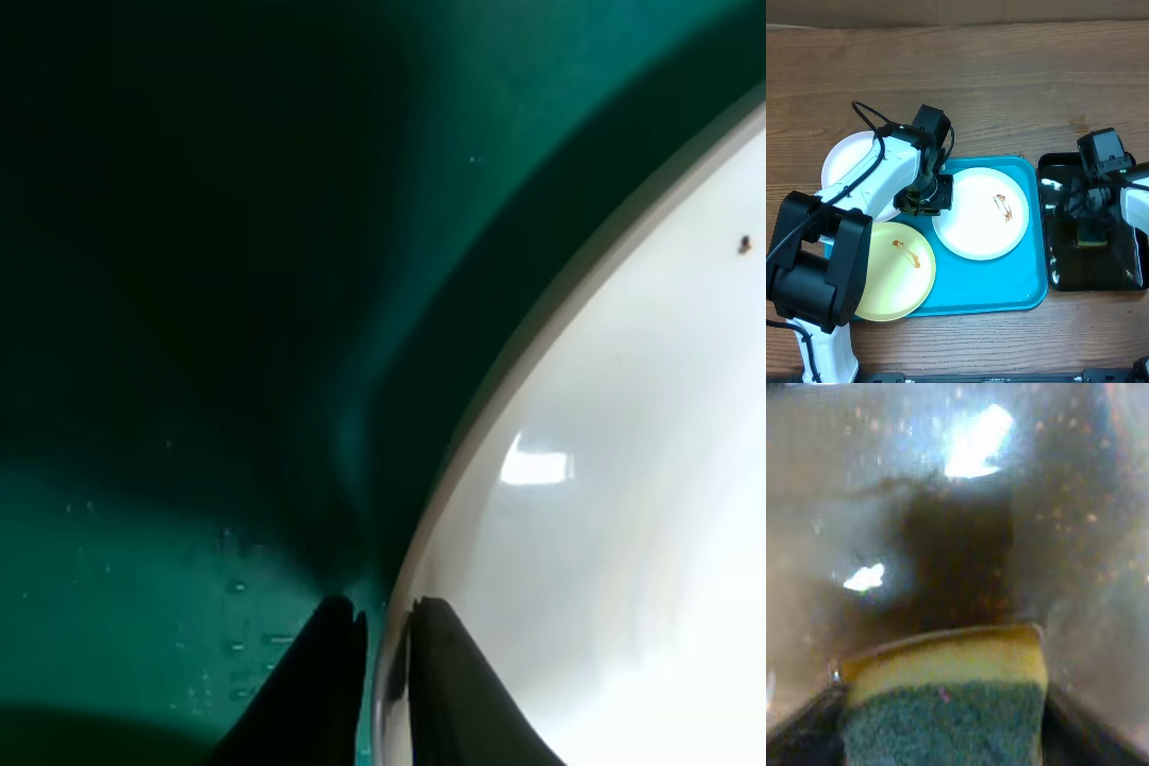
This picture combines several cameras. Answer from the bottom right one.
Question: To center the yellow sponge seen at column 946, row 669 on the gripper's axis, what sideways and vertical motion is required? Tell me briefly.
Answer: Correction is 1 millimeter right and 17 millimeters up.

